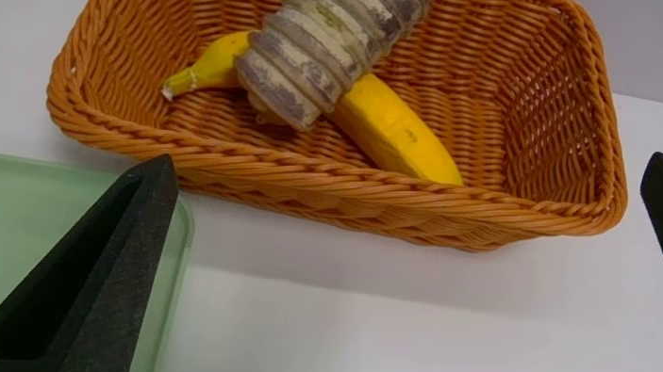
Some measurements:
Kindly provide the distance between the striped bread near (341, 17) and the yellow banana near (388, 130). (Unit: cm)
about 7.0 centimetres
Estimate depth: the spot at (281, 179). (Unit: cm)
about 28.4 centimetres
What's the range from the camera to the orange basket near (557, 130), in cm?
about 37.6 centimetres
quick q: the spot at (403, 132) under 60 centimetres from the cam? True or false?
true
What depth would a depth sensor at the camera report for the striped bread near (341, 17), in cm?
about 34.5 centimetres
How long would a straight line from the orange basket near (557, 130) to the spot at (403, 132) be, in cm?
about 9.9 centimetres
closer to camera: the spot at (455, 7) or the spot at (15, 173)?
the spot at (15, 173)
